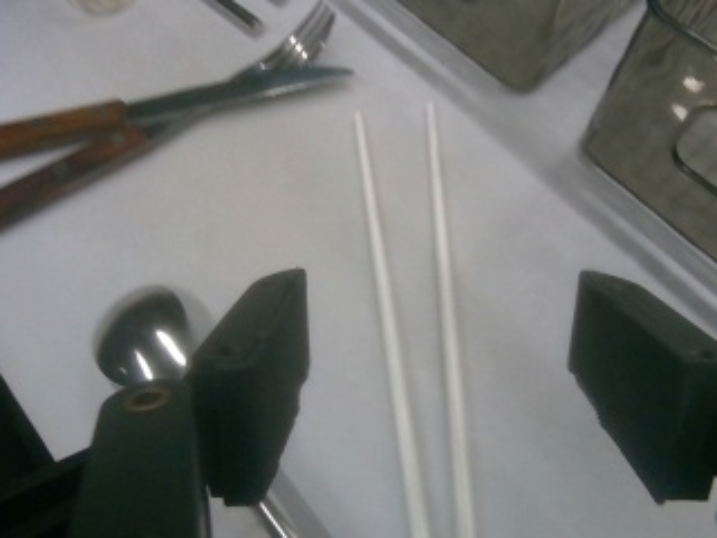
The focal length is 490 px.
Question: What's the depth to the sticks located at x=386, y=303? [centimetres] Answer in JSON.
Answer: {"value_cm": 19.6}

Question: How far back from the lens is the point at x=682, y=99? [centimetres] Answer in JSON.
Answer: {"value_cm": 15.3}

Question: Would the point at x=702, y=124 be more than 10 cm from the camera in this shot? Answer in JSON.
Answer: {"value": true}

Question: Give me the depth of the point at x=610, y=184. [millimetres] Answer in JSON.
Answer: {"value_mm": 207}

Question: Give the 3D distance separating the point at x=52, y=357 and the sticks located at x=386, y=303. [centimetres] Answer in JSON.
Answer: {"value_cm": 13.3}

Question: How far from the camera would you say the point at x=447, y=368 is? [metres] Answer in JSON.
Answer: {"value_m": 0.185}

